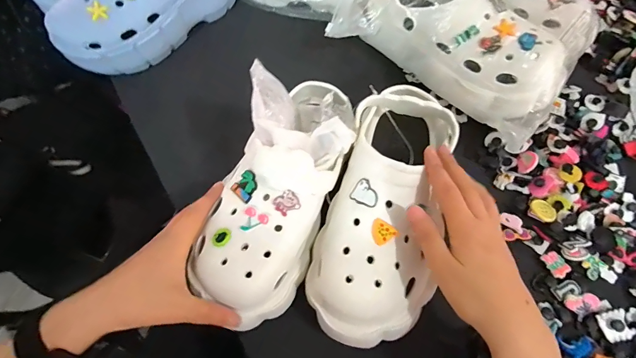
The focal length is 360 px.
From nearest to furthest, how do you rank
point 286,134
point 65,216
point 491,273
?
1. point 491,273
2. point 286,134
3. point 65,216

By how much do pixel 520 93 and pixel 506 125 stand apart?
3.8 cm

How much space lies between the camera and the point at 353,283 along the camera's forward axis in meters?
0.31

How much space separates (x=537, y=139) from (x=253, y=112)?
352 millimetres

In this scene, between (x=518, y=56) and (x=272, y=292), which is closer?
(x=272, y=292)

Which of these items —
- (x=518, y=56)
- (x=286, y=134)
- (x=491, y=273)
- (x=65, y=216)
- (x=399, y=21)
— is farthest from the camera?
(x=65, y=216)

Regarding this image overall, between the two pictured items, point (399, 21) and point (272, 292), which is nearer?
point (272, 292)

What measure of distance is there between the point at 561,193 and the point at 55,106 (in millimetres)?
972

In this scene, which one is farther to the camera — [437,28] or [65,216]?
[65,216]

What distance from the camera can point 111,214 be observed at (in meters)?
0.82

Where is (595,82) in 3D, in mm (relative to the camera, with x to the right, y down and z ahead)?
(391, -136, 503)

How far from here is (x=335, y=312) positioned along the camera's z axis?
31.7cm

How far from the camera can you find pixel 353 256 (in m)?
0.32

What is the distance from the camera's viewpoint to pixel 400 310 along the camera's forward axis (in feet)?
1.05

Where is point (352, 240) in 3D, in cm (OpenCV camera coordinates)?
(3.1, 5.5, 32.1)

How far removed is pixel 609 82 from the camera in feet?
1.65

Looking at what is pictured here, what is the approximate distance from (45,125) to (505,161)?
0.91 meters

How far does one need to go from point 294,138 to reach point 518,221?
0.28 metres

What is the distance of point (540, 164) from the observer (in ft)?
1.40

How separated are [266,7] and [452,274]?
48.2cm

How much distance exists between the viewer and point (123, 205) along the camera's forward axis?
0.83 meters

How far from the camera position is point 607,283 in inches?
15.11

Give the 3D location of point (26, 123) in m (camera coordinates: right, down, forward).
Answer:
(-0.647, -0.123, 0.792)
